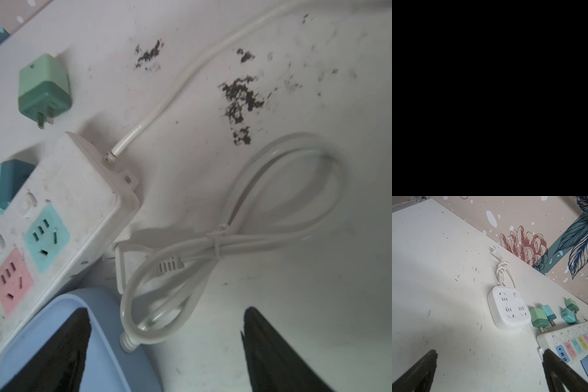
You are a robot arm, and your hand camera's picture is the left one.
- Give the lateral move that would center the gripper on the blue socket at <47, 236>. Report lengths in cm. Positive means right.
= -8.2
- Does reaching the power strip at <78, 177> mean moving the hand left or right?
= left
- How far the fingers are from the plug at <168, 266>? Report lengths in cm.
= 4.7
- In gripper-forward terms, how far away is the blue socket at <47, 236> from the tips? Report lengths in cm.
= 6.5
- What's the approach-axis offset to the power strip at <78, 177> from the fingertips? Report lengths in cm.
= 8.1
